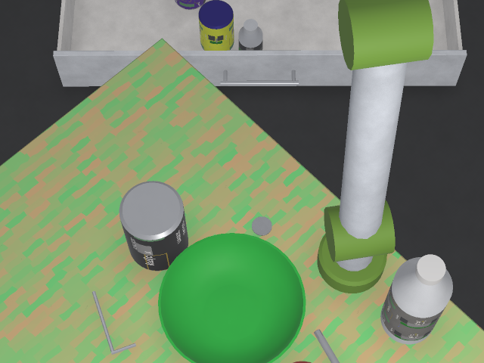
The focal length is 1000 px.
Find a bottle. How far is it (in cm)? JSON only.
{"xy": [416, 299], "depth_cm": 107.2}
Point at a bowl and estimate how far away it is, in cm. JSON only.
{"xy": [231, 301], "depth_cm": 121.0}
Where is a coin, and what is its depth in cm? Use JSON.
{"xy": [262, 225], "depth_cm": 125.4}
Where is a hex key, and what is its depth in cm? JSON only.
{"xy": [106, 329], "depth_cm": 119.7}
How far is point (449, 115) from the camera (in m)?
2.15
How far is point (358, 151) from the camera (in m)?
0.98
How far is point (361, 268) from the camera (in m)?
1.19
